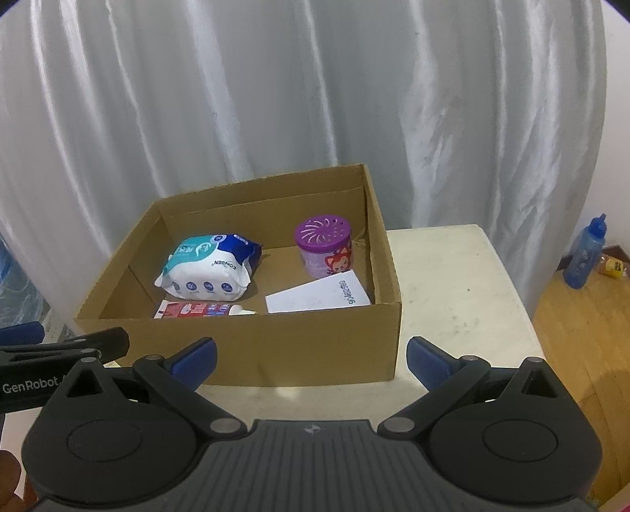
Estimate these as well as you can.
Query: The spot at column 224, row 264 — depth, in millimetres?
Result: 351 mm
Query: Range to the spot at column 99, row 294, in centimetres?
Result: 28.4 cm
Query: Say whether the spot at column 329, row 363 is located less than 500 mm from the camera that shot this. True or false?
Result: true
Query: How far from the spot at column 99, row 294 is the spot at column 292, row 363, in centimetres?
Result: 24.2 cm
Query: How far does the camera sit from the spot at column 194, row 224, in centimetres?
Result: 43.6 cm
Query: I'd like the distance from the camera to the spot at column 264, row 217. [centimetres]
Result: 42.9 cm
